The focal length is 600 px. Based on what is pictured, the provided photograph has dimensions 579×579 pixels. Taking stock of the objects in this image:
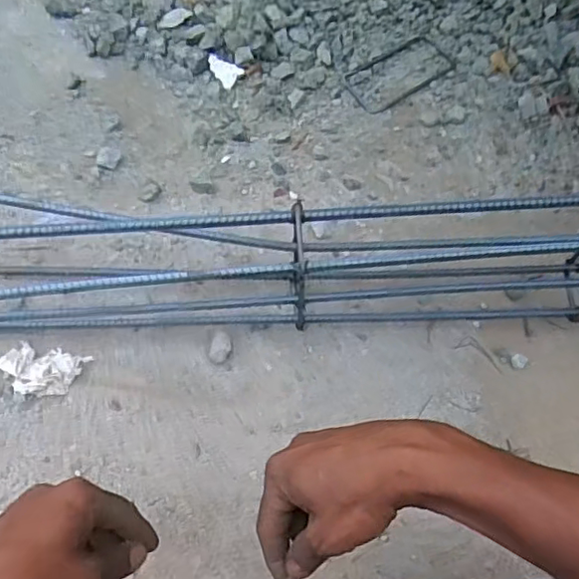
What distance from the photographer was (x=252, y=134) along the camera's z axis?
728 millimetres

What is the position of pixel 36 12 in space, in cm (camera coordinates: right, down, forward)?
(-32.7, -35.8, 79.4)

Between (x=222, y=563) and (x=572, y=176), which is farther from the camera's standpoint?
(x=572, y=176)

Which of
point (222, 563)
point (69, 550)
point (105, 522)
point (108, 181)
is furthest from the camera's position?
point (108, 181)

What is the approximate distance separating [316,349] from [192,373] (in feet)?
0.41

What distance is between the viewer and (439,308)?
638 mm

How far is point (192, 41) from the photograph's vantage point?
2.530ft

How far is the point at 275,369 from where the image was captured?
592 mm

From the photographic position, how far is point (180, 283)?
63.3 centimetres

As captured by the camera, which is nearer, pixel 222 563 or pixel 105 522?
pixel 105 522

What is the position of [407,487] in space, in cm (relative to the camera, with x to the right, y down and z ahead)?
(6.0, 10.2, 30.5)

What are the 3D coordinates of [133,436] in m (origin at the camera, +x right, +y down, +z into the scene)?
(-0.143, 0.135, 0.556)

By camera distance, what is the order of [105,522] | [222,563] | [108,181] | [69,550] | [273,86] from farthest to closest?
[273,86] > [108,181] > [222,563] > [105,522] > [69,550]

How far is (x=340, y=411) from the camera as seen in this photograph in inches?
22.62

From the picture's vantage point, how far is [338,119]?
29.44 inches

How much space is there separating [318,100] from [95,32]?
30.0cm

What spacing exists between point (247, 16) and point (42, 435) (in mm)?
568

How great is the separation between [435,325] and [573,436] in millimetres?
169

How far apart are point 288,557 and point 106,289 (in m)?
0.35

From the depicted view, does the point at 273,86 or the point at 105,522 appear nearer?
the point at 105,522

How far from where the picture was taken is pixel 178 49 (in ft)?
2.52

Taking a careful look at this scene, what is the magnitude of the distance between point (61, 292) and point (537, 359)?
0.49 m

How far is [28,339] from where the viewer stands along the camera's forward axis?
0.59m
